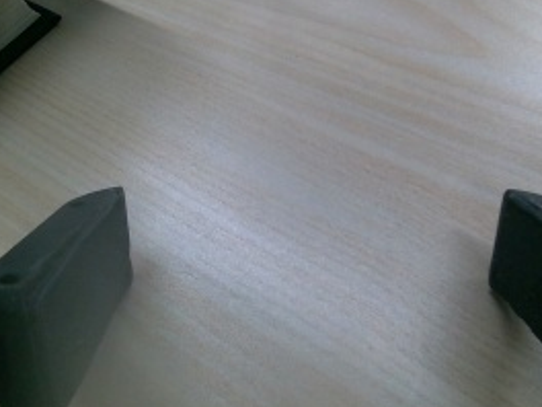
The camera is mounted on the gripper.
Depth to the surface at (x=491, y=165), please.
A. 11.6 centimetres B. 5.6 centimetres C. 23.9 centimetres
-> A.
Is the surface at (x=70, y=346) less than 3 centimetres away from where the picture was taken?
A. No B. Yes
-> A.
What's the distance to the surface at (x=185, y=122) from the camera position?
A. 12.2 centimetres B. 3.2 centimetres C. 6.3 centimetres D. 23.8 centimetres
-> A.
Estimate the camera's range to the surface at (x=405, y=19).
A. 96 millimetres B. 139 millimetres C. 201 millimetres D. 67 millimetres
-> B.
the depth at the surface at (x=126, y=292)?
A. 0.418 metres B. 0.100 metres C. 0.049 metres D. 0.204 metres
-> B.
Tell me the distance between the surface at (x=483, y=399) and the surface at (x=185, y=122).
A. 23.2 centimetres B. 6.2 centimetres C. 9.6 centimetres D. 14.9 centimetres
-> C.
